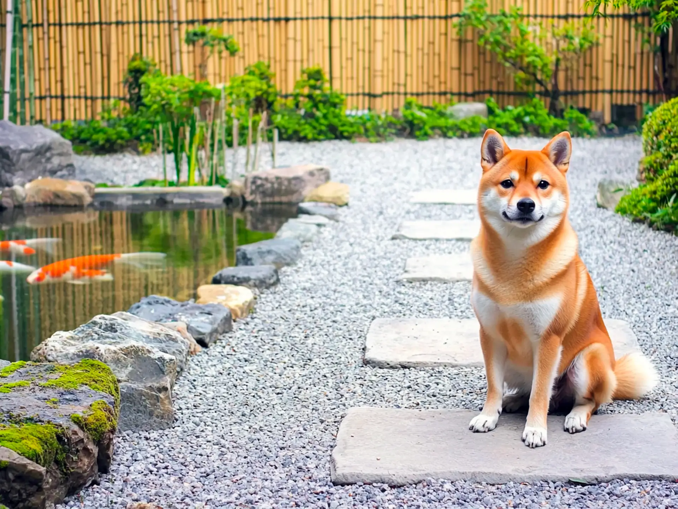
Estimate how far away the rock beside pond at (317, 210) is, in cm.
696.5
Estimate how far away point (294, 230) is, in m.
6.207
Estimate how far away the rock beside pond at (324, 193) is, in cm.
739.5
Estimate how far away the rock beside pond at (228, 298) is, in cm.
435.9
